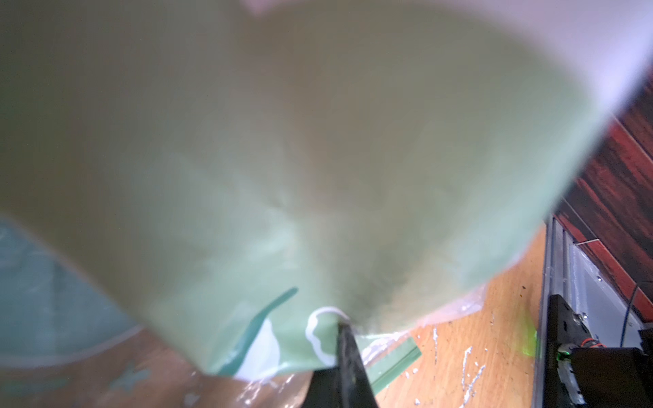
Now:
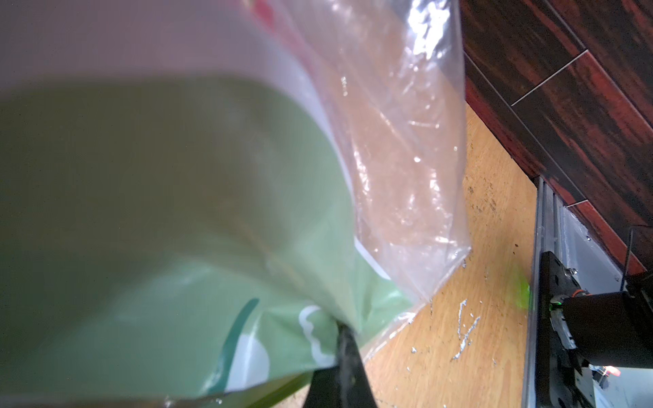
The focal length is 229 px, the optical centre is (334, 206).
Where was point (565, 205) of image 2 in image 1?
[575, 243]
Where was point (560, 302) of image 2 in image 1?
[568, 352]
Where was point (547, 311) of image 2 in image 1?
[554, 361]
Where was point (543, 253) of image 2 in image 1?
[551, 296]
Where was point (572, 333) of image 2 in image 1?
[580, 387]
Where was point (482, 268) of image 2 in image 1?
[488, 313]
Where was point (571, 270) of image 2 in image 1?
[581, 315]
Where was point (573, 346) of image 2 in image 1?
[582, 401]
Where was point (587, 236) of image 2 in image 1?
[598, 276]
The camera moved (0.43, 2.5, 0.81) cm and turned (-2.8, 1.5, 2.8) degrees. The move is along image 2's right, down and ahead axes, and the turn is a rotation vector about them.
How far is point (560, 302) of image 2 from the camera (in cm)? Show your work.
In image 1: (568, 352)
Lens distortion: small, but non-square pixels can throw off triangulation
Depth by eye ≈ 26.4 cm
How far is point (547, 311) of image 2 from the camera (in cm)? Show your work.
In image 1: (554, 361)
Lens distortion: small, but non-square pixels can throw off triangulation
Depth by eye ≈ 26.2 cm
